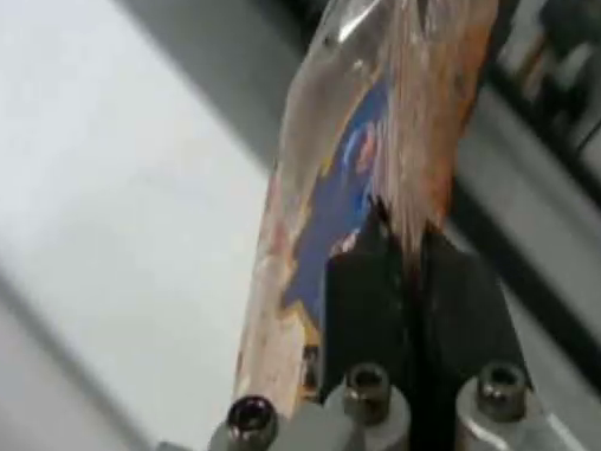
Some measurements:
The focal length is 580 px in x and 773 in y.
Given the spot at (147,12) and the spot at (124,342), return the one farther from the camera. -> the spot at (124,342)
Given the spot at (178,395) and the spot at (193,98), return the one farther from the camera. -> the spot at (178,395)
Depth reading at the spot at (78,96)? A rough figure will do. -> approx. 889 millimetres
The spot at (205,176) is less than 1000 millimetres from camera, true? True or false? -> true
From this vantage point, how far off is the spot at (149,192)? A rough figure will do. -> approx. 888 millimetres
